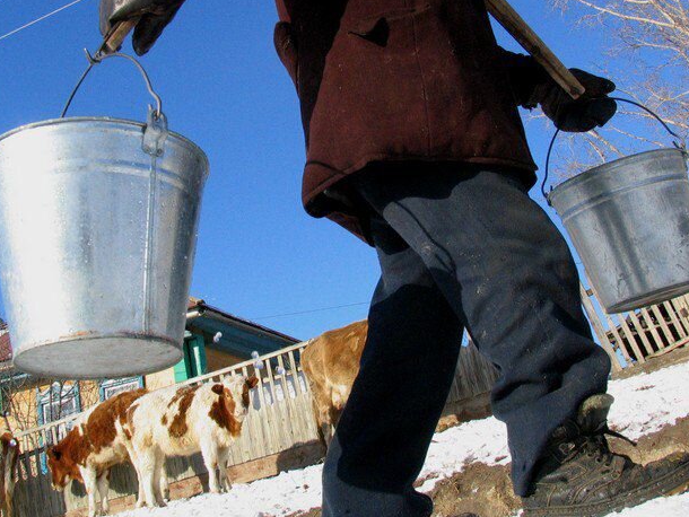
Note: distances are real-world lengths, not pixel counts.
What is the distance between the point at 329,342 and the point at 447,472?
467 centimetres

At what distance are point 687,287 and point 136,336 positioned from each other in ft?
7.76

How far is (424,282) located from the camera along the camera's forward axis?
7.11ft

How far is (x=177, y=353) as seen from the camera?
6.65 ft

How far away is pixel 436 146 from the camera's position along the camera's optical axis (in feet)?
6.01

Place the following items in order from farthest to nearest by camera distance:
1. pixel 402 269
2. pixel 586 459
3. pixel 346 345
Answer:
pixel 346 345 → pixel 402 269 → pixel 586 459

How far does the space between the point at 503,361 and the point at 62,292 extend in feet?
3.39

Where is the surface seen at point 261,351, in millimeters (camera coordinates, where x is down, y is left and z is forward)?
(3006, 2716, 25556)

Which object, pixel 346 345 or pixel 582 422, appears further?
pixel 346 345

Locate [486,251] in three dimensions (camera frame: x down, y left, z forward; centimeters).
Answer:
(-2, -32, 179)

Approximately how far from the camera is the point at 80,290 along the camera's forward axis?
1.83 metres

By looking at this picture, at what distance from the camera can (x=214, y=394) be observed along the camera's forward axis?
960 cm

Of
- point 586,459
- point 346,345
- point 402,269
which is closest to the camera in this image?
point 586,459

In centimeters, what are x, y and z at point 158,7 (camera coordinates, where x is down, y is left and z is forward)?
(-58, 43, 174)

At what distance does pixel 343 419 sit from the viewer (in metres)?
2.17

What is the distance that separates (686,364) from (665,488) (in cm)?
596

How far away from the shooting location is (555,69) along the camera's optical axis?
2533 millimetres

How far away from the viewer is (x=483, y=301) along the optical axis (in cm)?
179

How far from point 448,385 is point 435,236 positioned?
22.2 inches

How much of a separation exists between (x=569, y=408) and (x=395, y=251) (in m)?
0.68

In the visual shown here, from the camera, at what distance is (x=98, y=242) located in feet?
6.12

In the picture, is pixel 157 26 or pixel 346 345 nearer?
pixel 157 26
